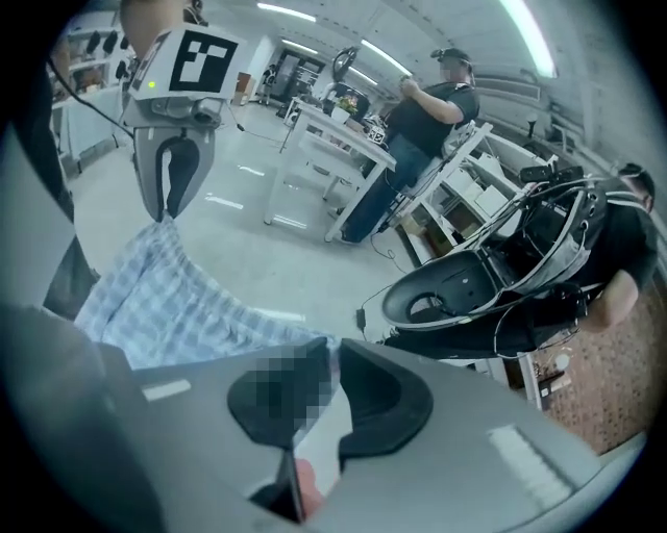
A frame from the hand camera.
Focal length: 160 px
**At what distance from the camera does point [270, 298] appear?
1) 1379 millimetres
2) 795 millimetres**
2

**Compare the depth of point [449, 282] and point [378, 309]; which is closer to the camera?
1) point [378, 309]
2) point [449, 282]**
2

**Depth-wise, which is further back, point [324, 271] or point [362, 120]?
1) point [362, 120]
2) point [324, 271]**
2

**Which is nearer in depth, point [254, 252] or point [301, 188]?
1) point [254, 252]
2) point [301, 188]**
1

**distance from point [270, 298] to point [378, 309]?
1) 365 millimetres
2) 534 millimetres
3) 782 millimetres
4) 249 millimetres**
3

**Calculate the distance from point [449, 282] to point [324, 271].
1) 769 millimetres
2) 395 millimetres
3) 203 millimetres
4) 104 millimetres**
1

**I want to know how far point [362, 120] is from point [254, 252].
1) 467 millimetres
2) 1004 millimetres**
2

